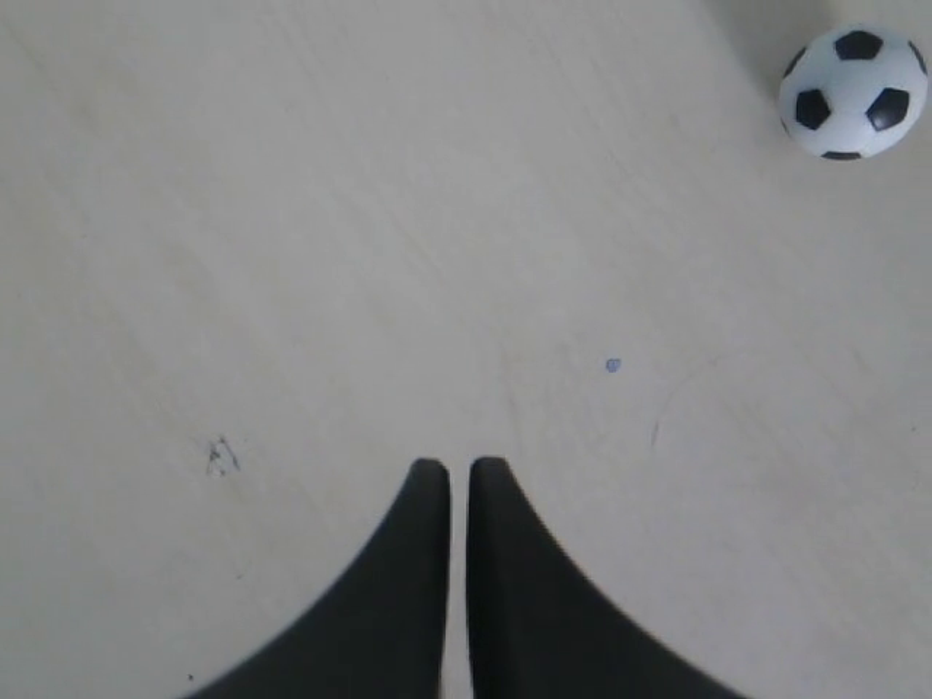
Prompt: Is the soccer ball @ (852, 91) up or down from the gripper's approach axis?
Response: up

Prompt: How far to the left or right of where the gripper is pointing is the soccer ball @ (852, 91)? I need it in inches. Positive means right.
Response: +3.9

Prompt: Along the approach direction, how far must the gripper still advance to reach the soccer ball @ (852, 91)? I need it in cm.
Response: 8.8

